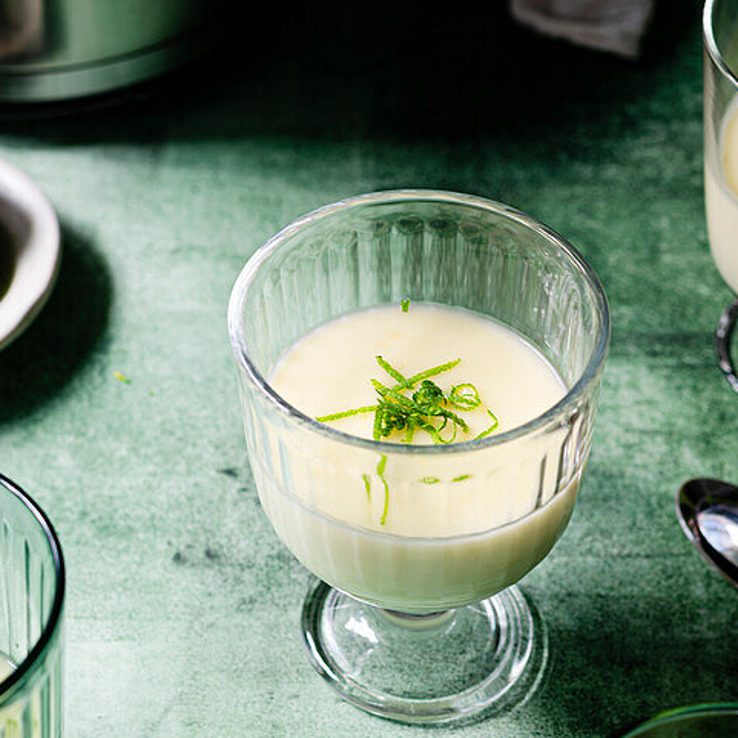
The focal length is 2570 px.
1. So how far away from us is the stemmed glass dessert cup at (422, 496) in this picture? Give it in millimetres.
536mm
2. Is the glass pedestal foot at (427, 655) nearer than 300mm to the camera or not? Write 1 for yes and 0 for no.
0
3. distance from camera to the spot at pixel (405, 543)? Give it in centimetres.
53.9cm
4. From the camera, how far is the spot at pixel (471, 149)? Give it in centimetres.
72.9cm
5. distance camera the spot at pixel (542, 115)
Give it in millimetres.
740mm
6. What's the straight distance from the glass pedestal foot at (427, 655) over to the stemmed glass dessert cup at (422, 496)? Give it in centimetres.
7.4cm
